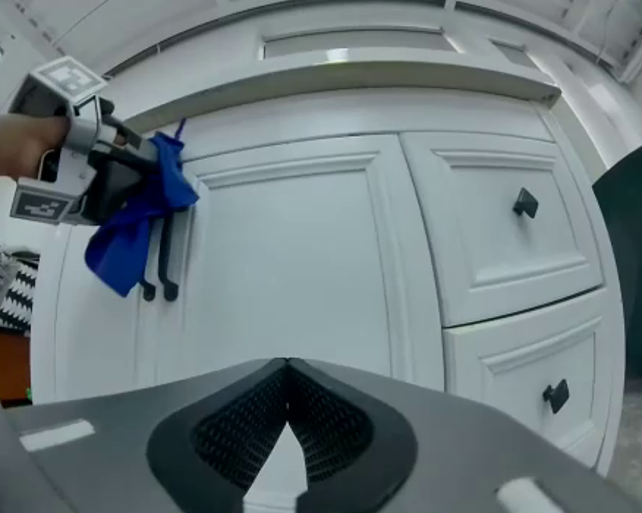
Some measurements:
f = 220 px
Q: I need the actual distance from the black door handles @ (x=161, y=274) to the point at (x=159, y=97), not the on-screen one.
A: The distance is about 11.4 in.
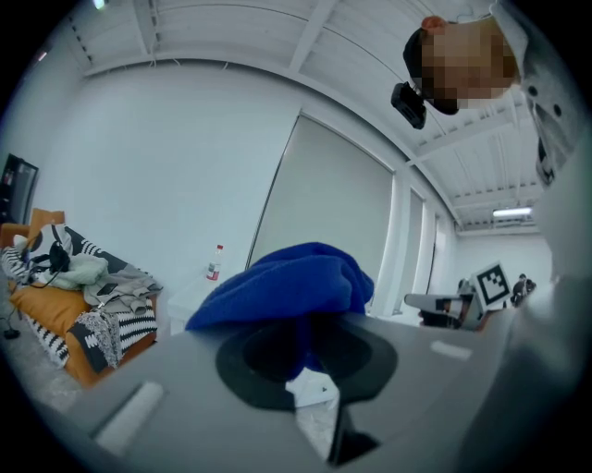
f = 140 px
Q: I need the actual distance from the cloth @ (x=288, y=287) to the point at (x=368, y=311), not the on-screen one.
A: The distance is about 75.5 in.
